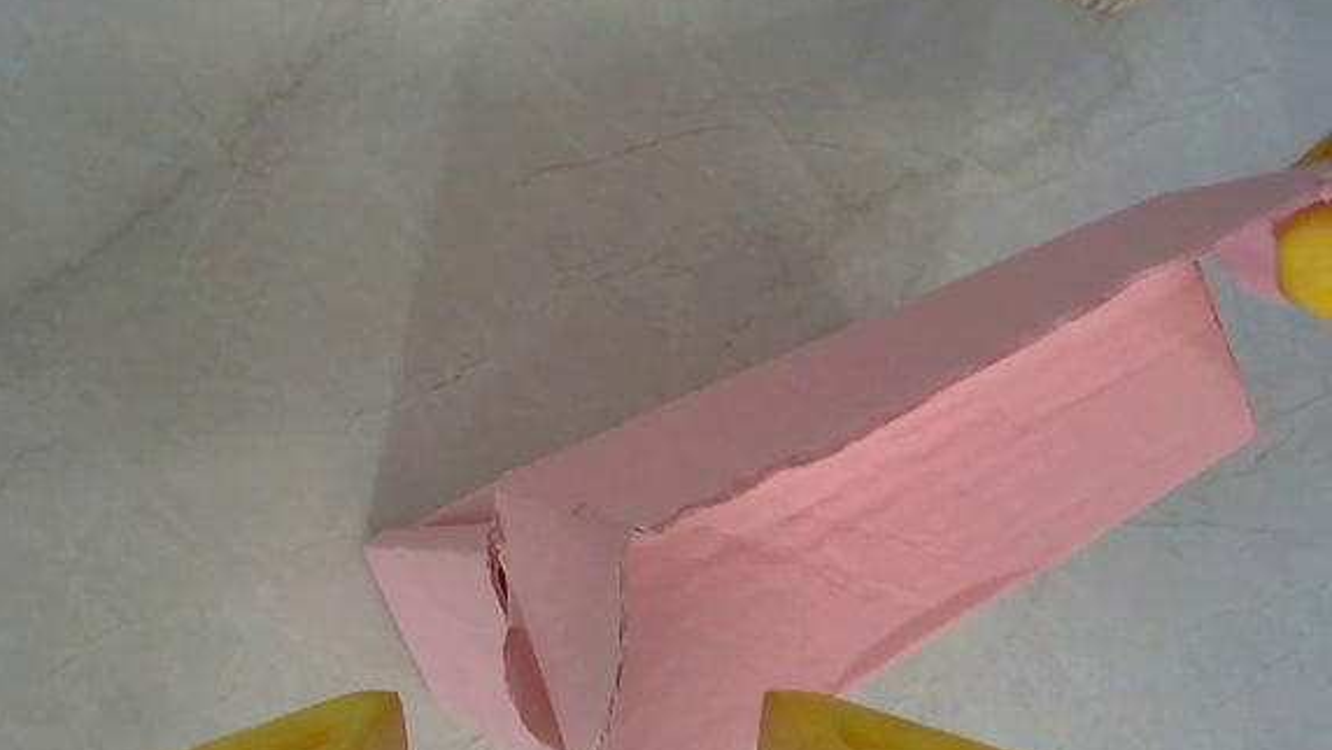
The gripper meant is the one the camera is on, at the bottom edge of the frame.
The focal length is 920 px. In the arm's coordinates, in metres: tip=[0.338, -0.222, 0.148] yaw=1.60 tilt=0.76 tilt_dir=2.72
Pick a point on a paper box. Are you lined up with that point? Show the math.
Paper box: at (776, 532)
Going straight down, the gripper lands at: (367, 666)
Offset right in the image ≈ 0.039 m
Offset up in the image ≈ 0.023 m
Image right, in the arm's axes = (cos(yaw), sin(yaw)) = (cos(1.60), sin(1.60)) = (-0.029, 1.000)
Image up, in the arm's axes = (-sin(yaw), cos(yaw)) = (-1.000, -0.029)
Move = offset right × image right + offset up × image up = 0.039 × (-0.029, 1.000) + 0.023 × (-1.000, -0.029) = (-0.024, 0.038) m
Target = tip + move = (0.338, -0.222) + (-0.024, 0.038) = (0.314, -0.184) m
Distance to move = √((-0.024)² + 0.038²) = 0.045 m
Lined up (within 0.02 m)? 0.045 ≥ 0.02, so no
